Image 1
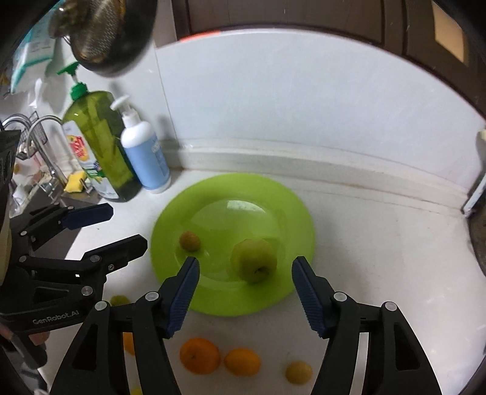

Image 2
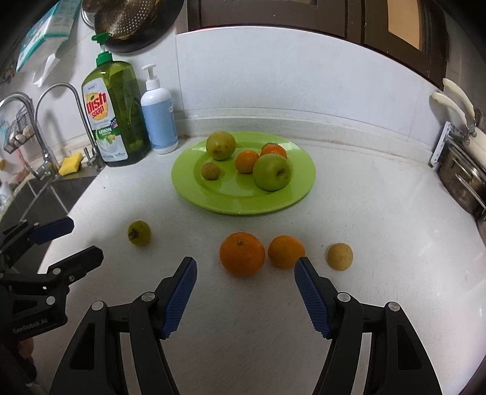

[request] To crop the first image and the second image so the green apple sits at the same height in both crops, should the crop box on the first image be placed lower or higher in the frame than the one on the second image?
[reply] Lower.
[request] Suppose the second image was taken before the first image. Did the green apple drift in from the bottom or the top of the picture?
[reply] The top.
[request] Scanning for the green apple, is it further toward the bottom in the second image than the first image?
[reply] No.
